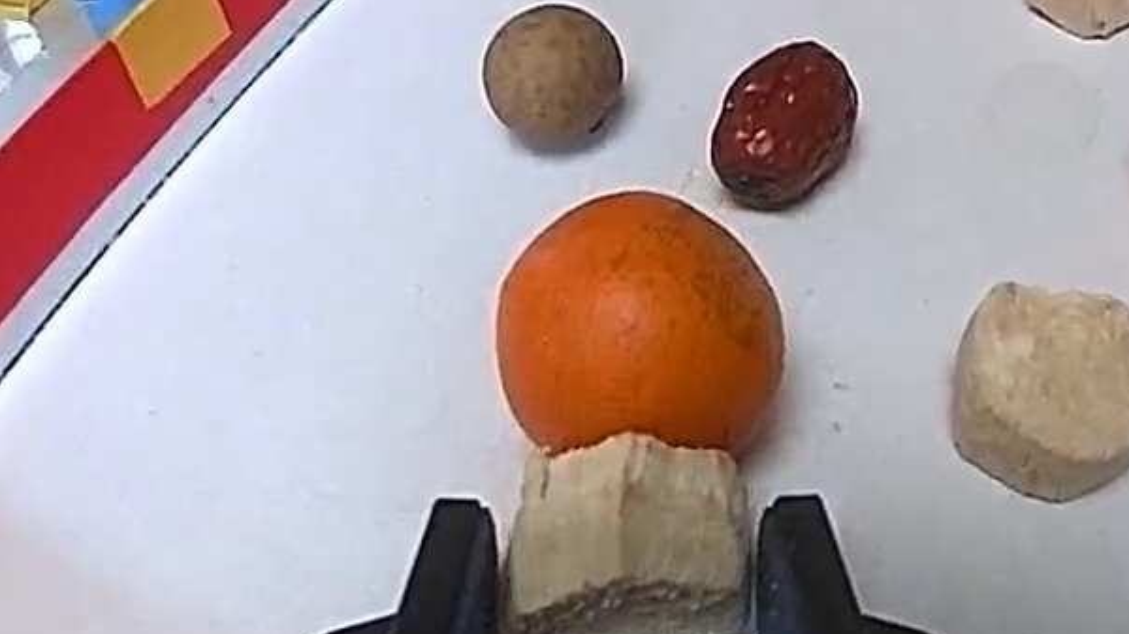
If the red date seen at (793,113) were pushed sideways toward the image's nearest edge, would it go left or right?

Right.

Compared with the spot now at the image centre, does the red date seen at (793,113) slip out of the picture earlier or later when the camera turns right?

Later.

